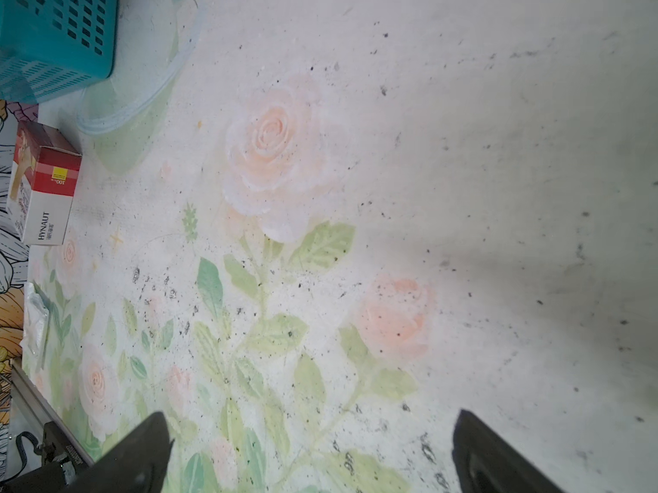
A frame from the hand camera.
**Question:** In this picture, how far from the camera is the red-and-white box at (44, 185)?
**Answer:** About 36.0 centimeters.

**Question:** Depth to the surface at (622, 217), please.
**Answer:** About 12.7 centimeters.

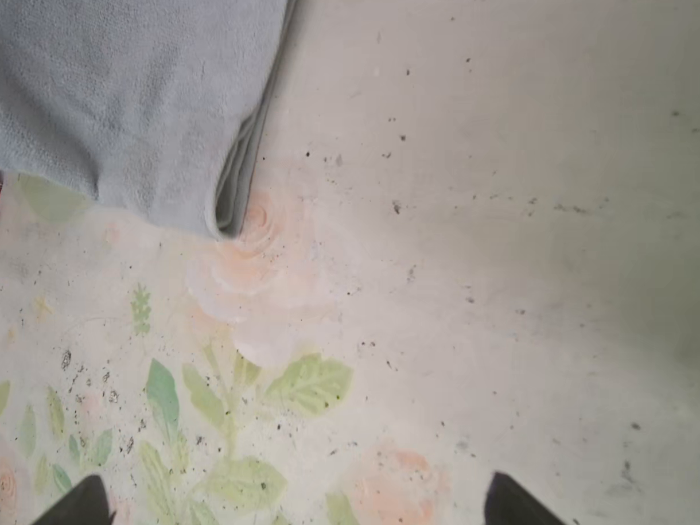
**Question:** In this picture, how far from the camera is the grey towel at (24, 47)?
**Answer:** About 21.4 centimeters.

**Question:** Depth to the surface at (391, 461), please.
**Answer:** About 18.1 centimeters.

